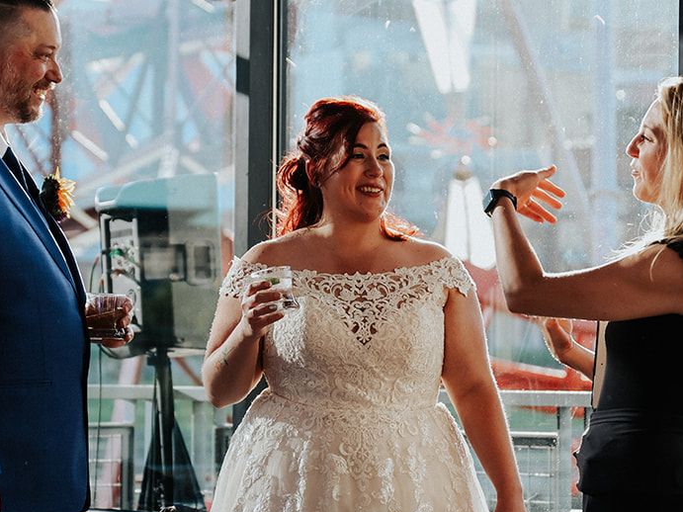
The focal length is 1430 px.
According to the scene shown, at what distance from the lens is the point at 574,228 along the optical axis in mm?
3755

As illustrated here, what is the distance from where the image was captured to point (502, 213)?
9.51 feet

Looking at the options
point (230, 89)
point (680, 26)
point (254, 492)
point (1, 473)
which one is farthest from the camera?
point (230, 89)

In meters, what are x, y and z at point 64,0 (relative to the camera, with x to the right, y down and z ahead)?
(-0.89, -0.82, 4.58)

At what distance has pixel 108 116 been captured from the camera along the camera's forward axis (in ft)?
14.8

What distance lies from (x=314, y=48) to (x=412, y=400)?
1536 millimetres

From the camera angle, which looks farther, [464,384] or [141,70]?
[141,70]

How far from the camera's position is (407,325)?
2.88 m

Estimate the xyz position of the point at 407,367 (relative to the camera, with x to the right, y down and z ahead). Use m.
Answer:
(0.13, 0.22, 2.89)

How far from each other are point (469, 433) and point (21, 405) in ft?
3.31

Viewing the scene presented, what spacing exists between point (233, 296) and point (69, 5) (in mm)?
1924

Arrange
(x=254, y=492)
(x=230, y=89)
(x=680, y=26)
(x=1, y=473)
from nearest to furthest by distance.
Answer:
(x=1, y=473) < (x=254, y=492) < (x=680, y=26) < (x=230, y=89)

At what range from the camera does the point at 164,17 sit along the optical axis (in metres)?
4.42

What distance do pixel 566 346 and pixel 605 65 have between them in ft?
2.98

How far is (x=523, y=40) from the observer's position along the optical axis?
3875mm

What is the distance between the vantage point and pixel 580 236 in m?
3.75

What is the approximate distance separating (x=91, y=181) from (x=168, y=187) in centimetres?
30

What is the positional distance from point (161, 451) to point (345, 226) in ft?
5.21

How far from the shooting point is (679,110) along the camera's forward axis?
278 cm

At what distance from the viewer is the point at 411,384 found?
9.58ft

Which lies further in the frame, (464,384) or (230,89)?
(230,89)

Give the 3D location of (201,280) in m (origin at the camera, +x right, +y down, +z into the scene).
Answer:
(-0.43, 0.07, 4.33)

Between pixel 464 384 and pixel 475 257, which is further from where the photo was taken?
pixel 475 257
